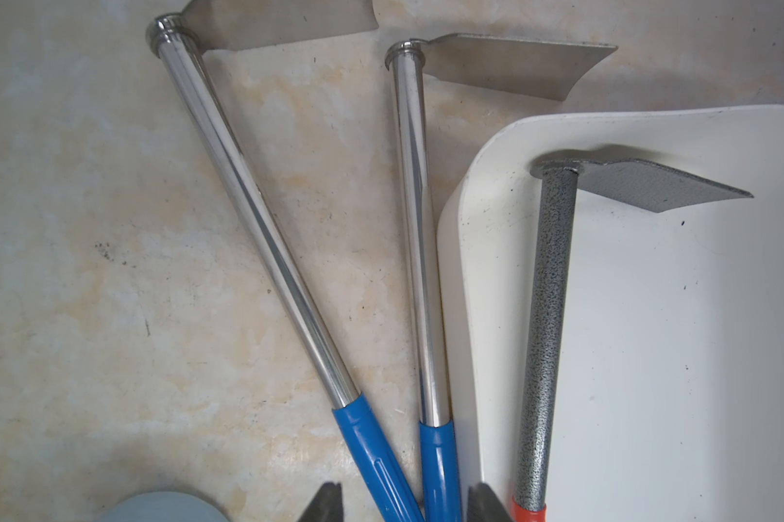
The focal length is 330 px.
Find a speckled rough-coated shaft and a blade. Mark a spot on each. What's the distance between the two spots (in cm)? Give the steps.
Speckled rough-coated shaft: pixel (561, 176), depth: about 20.3 cm
Blade: pixel (237, 25), depth: about 19.8 cm
Gap across the image: about 21.7 cm
Depth gap = 20.3 - 19.8 = 0.5 cm
Distance = sqrt(gap across the image^2 + depth gap^2) = sqrt(21.7^2 + 0.5^2) = 21.7 cm
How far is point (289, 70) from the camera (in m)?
0.223
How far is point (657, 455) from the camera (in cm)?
27.9
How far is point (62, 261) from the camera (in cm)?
20.9
